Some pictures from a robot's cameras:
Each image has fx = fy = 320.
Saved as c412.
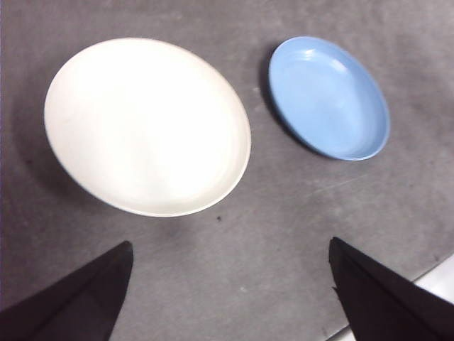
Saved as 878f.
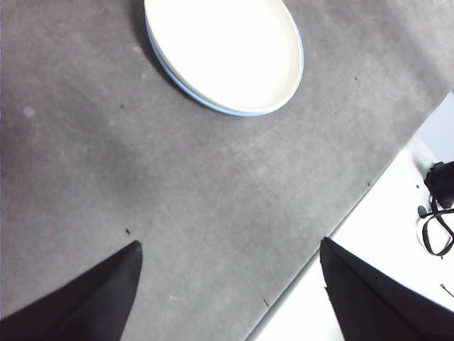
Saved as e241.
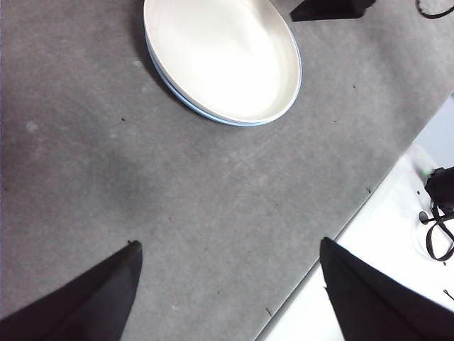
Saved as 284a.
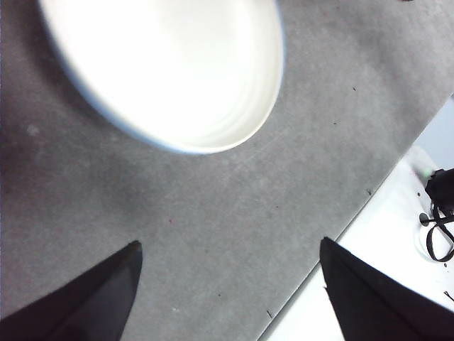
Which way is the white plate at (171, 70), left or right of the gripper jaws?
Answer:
left
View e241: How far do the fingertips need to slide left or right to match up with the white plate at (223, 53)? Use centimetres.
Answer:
1.2 cm to the left
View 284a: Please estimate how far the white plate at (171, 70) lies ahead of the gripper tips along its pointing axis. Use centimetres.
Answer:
approximately 21.5 cm
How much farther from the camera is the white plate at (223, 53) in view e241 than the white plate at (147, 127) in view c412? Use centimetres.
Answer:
5.8 cm
